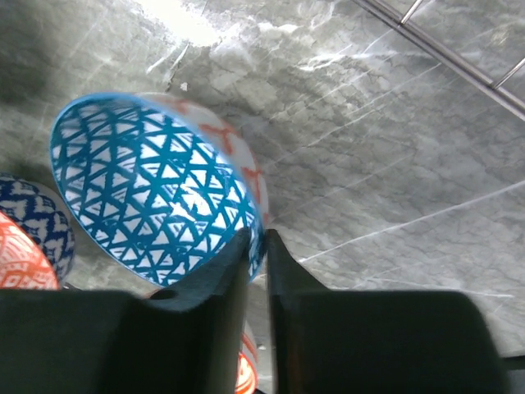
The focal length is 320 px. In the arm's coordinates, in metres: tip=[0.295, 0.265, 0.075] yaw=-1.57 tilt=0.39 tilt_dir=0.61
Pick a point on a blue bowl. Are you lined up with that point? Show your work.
Blue bowl: at (34, 209)
Going straight down, the gripper lands at: (283, 174)
Gap right in the picture: about -0.154 m
Gap up in the picture: about -0.021 m
Picture right, in the arm's axes = (cos(yaw), sin(yaw)) = (cos(-1.57), sin(-1.57)) = (0.001, -1.000)
Picture up, in the arm's axes = (-sin(yaw), cos(yaw)) = (1.000, 0.001)
Move = gap right * picture right + gap up * picture up = -0.154 * (0.001, -1.000) + (-0.021) * (1.000, 0.001) = (-0.021, 0.154) m
New position = tip + move = (0.295, 0.265) + (-0.021, 0.154) = (0.274, 0.419) m
Length of the move = sqrt((-0.021)^2 + 0.154^2) = 0.155 m
Lined up (within 0.02 m)? 0.155 >= 0.02, so no
